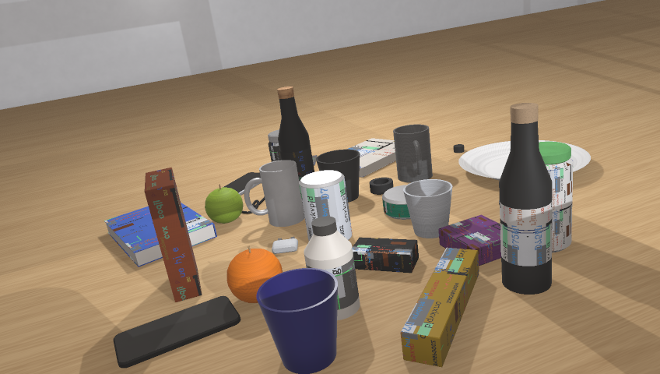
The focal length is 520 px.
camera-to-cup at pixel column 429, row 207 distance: 80 centimetres
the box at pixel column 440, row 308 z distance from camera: 58 centimetres
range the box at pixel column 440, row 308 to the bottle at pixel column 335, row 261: 13 centimetres
